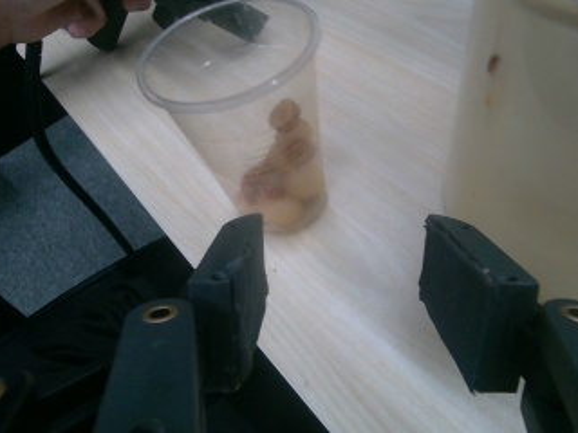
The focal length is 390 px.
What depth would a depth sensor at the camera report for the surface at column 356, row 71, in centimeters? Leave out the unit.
29.1
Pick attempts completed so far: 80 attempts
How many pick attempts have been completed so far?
80 attempts have been completed so far.
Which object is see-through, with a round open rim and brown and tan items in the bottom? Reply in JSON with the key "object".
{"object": "clear plastic cup"}
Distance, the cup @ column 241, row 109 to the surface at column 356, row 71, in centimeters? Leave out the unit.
17.5
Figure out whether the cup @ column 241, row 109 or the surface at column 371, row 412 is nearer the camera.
cup @ column 241, row 109
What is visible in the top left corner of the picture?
It is part of a person's hand.
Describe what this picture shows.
A dark two-jawed gripper reaches over a pale wood-grain table holding a clear plastic cup with some brown and tan items inside, next to a larger cloudy container, with part of a hand at the top left.
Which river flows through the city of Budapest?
The Danube
